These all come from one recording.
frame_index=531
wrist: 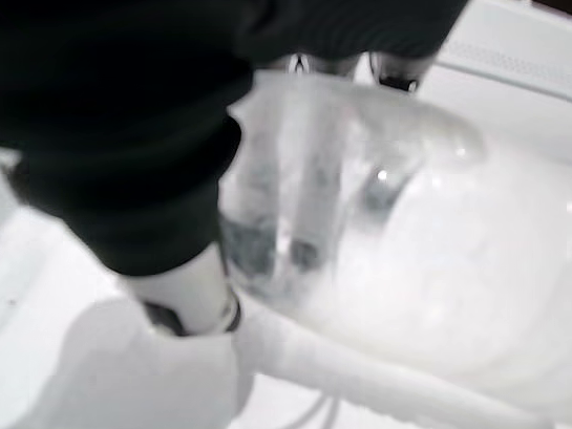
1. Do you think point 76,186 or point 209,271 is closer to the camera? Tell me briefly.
Closer: point 76,186
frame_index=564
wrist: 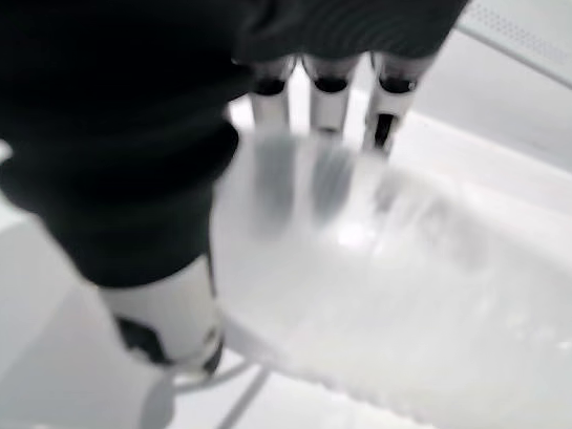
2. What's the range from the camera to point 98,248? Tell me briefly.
Somewhere near 0.061 m.
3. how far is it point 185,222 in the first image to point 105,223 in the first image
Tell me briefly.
They're about 0.013 m apart.
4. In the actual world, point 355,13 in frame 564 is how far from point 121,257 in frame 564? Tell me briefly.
Approximately 0.065 m.
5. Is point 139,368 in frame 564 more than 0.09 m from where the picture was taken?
Yes
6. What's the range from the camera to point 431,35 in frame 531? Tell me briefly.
0.090 m from the camera.
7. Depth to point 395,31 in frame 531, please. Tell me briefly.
I'd say 0.082 m.
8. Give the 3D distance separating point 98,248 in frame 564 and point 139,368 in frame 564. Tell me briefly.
Roughly 0.109 m in a straight line.
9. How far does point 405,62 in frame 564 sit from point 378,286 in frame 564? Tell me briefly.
The distance is about 0.099 m.
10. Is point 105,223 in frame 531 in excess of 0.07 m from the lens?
No
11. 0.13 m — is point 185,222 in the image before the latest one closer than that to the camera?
Yes
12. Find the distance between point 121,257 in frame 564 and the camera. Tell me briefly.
About 0.063 m.
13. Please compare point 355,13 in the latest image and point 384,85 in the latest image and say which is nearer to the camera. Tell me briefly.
I'd say point 355,13 in the latest image.
